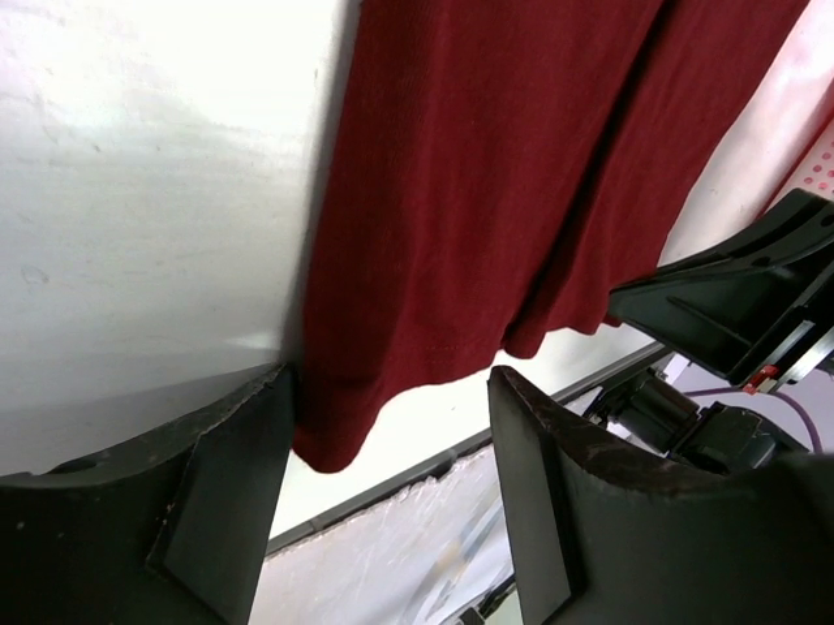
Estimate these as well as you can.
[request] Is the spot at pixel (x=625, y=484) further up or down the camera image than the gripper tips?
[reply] down
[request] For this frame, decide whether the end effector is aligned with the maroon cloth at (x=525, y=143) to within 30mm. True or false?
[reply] false
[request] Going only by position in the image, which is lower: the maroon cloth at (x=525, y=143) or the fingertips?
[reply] the fingertips
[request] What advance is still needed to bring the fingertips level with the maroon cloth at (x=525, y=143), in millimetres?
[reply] about 55mm
